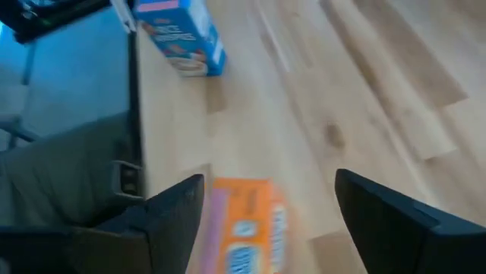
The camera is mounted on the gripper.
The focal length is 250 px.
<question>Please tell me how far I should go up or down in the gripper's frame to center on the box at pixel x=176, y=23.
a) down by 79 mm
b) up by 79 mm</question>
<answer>b)</answer>
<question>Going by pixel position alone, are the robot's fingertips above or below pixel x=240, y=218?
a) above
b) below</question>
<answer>a)</answer>
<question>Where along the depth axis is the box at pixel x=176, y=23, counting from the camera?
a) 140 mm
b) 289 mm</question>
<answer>b)</answer>
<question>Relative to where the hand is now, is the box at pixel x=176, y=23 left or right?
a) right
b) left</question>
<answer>b)</answer>
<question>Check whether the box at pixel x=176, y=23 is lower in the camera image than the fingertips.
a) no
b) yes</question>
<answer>a)</answer>
